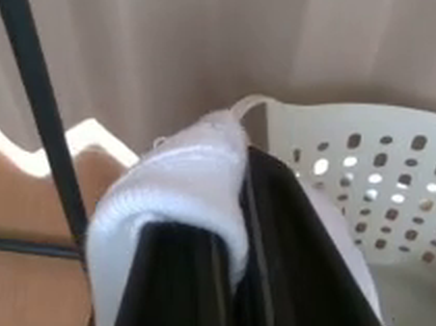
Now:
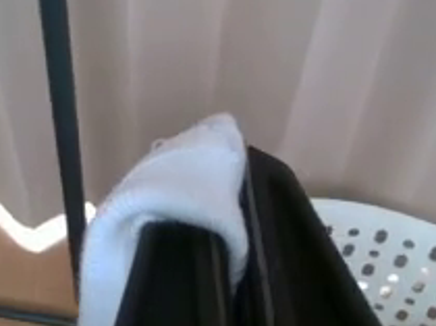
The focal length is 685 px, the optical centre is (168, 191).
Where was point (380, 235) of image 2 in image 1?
[418, 142]
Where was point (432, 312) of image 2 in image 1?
out of view
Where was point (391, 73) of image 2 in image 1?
out of view
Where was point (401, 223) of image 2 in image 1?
out of view
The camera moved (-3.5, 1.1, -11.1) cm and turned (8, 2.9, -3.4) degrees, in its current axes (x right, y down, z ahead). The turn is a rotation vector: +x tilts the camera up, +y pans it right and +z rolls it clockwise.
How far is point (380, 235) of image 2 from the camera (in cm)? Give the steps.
In image 1: (418, 142)
Lens distortion: small
With the camera's turn undone = (418, 142) rotated by (-8, -2.9, 3.4) degrees = (379, 251)
Shift in y = 251 - 235 = 16 px
Pixels from centre = 251 - 191 = 60 px
Depth = (focal length * move down - pixels from centre * move ahead) / shift = (685 * 1.1 - 60 * (-11.1)) / 16 = (753.5 - (-666)) / 16 = 1419.5 / 16 = 88.7 cm
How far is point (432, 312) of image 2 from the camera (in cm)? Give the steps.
In image 1: out of view, so can't triangulate
Estimated depth: about 93.1 cm
